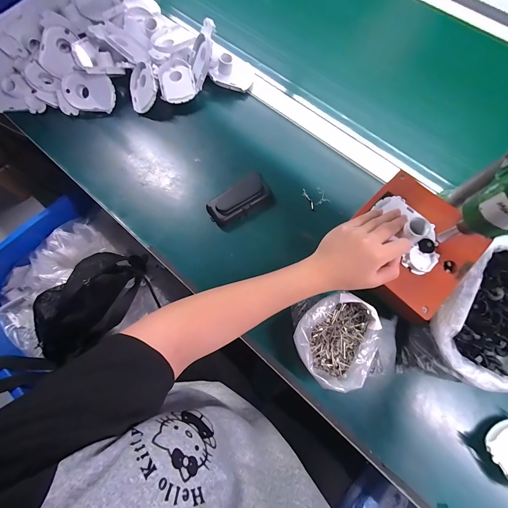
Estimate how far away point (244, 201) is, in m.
0.420
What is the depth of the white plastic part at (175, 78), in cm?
49.6
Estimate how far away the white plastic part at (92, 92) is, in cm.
49.2
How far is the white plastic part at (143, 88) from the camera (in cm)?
49.2
